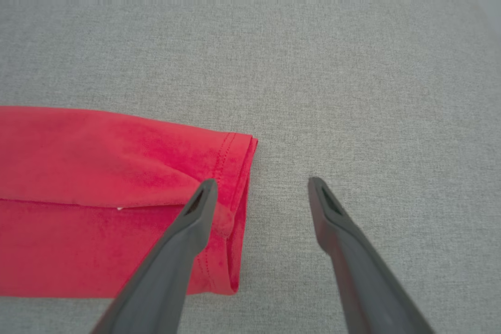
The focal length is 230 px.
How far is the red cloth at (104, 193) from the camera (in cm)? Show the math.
True span ≈ 12.5 cm
Endpoints: (102, 297), (106, 112)
Apparent span = √((106 - 102)² + (297 - 112)²) = 185 px
Depth = focal length × true span / apparent span = 230 × 12.5 / 185 = 15.5 cm
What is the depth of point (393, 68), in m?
0.226
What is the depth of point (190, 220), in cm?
8.0
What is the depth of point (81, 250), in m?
0.152
